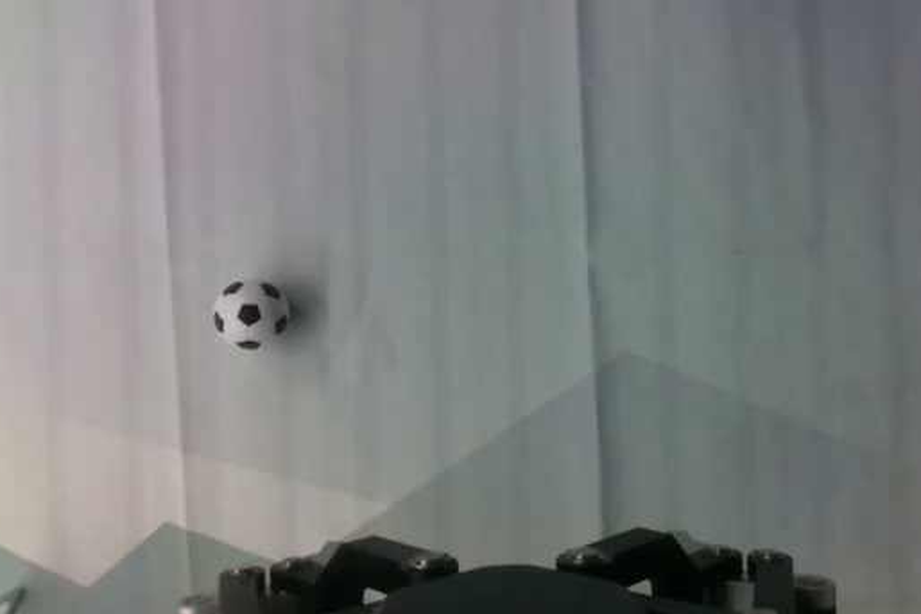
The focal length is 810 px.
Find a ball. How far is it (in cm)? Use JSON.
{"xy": [251, 307], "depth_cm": 39.0}
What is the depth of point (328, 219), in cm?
42.5
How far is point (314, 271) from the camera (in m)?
0.425
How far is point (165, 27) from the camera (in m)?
0.423
